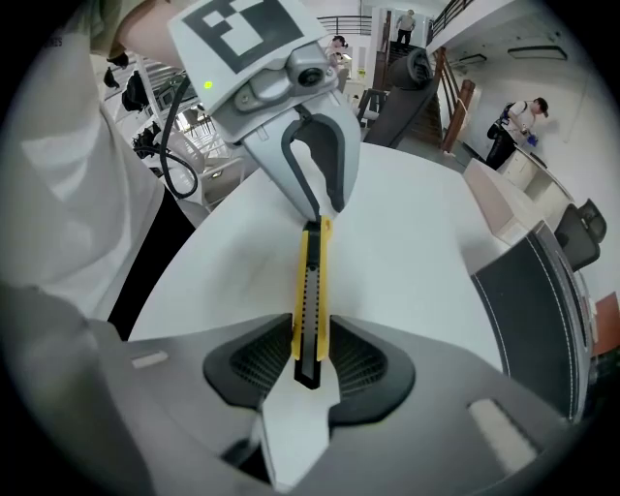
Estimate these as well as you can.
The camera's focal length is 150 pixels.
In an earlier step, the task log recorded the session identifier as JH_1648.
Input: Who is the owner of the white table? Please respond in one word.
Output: Unknown
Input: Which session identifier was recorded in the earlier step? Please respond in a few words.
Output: Session identifier JH_1648
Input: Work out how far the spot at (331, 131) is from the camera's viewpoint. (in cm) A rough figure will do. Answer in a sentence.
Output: The spot at (331, 131) sits 11 centimeters from the camera.
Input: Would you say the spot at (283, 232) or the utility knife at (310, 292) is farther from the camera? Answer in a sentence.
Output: Between the spot at (283, 232) and the utility knife at (310, 292), the one lying at greater depth is the spot at (283, 232).
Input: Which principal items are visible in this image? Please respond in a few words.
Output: Grippers, yellow-and-black cutter, white table, chairs, staircase, people
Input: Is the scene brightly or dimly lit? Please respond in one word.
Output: Brightly
